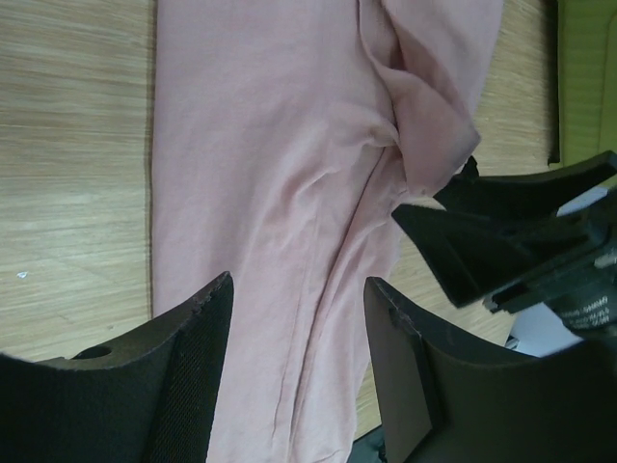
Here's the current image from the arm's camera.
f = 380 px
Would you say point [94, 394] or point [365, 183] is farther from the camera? point [365, 183]
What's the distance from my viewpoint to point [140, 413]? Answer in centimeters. 6.2 cm
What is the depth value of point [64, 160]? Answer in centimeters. 18.3 cm
